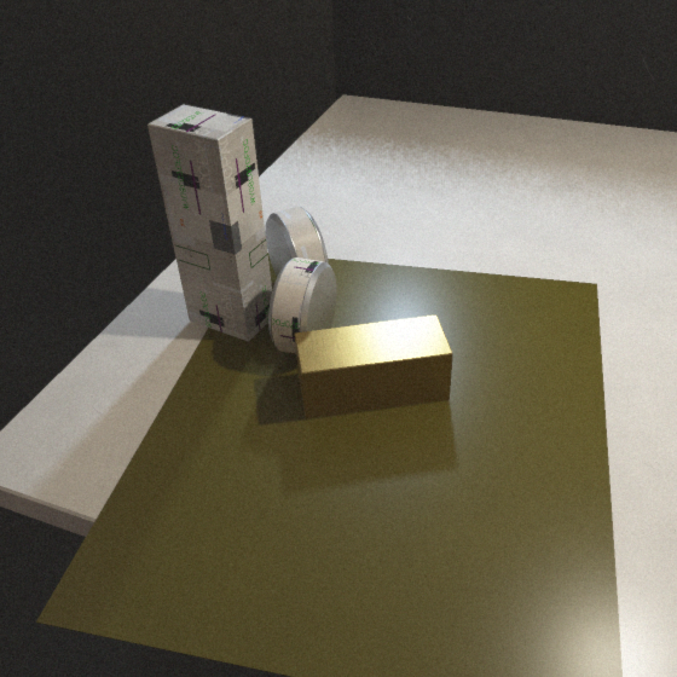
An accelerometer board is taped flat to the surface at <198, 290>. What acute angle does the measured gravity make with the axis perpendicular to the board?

90 degrees

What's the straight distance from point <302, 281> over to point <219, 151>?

4.9 inches

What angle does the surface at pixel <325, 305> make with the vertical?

0 degrees

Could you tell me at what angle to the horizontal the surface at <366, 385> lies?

90 degrees

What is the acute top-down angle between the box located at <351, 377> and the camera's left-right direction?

9 degrees

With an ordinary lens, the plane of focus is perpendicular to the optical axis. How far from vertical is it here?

39 degrees

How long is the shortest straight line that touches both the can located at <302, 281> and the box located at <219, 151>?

1.1 inches

